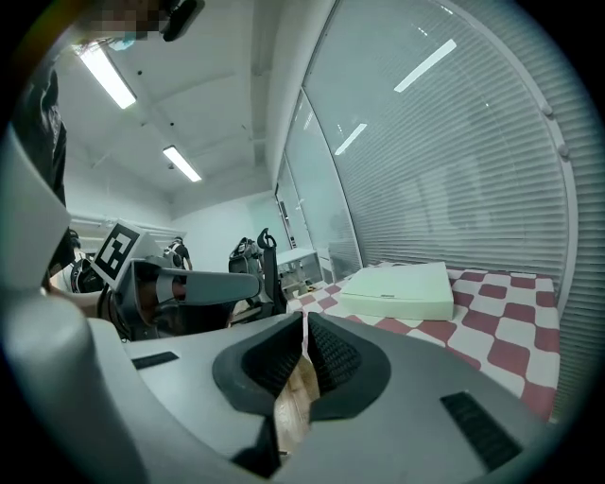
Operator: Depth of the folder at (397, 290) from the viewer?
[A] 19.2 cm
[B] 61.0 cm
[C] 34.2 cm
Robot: [C] 34.2 cm
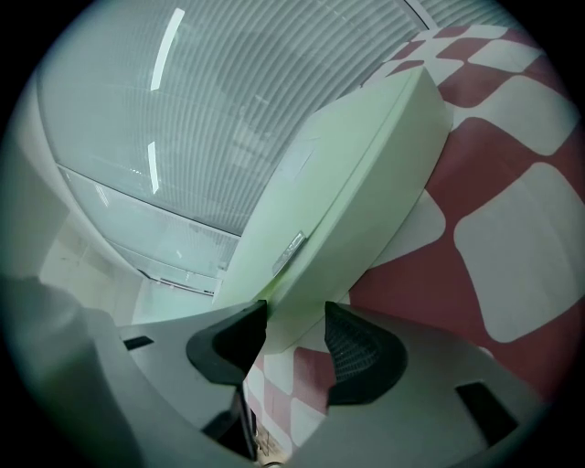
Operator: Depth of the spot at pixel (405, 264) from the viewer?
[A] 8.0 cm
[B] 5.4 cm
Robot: [A] 8.0 cm
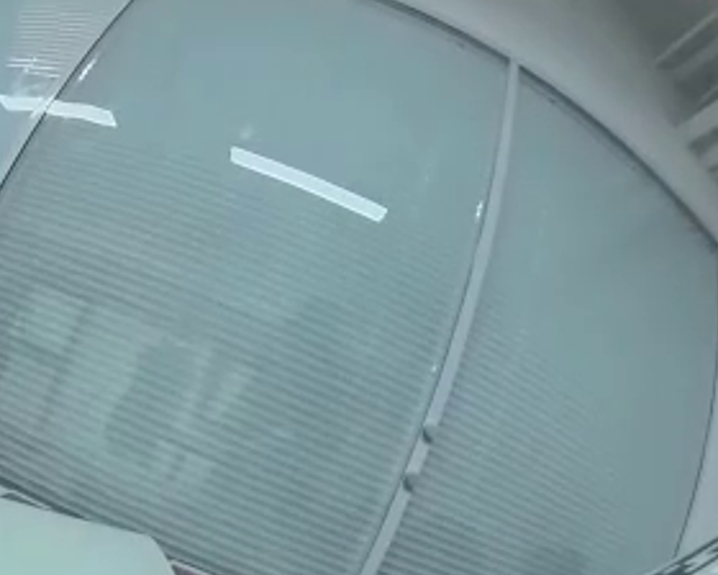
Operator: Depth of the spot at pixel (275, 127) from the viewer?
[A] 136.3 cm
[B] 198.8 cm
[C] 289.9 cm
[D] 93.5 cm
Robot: [D] 93.5 cm
